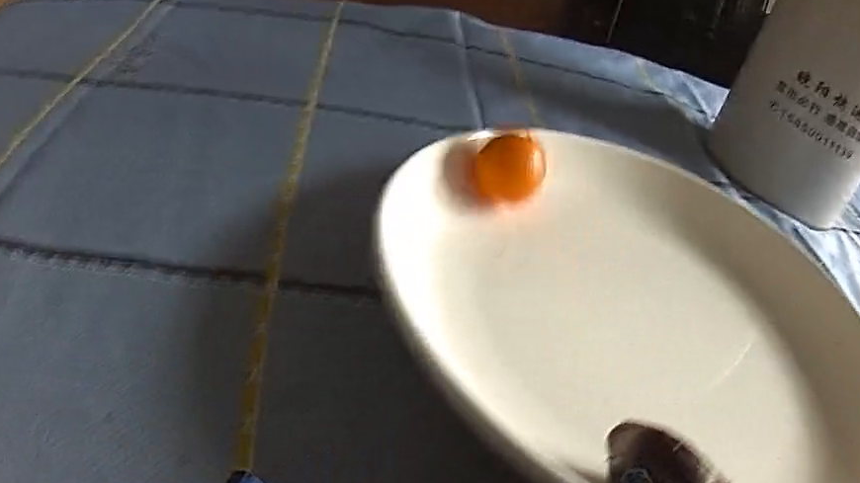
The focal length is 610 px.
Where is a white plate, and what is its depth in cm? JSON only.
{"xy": [644, 311], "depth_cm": 27.2}
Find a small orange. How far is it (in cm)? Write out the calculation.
Pixel: (509, 167)
Edge pixels: (473, 166), (545, 166)
Size in the image = 545 − 473 = 72 px
Real size ≈ 3.5 cm
Distance = focal length × real size ÷ size in the image = 610 × 3.5 ÷ 72 = 29.7 cm
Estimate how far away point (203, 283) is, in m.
0.225
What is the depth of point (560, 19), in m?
1.067
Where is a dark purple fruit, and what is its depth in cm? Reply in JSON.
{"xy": [673, 474], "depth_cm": 15.5}
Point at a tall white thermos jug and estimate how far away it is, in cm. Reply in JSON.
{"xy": [830, 73], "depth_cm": 35.2}
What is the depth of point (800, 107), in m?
0.378
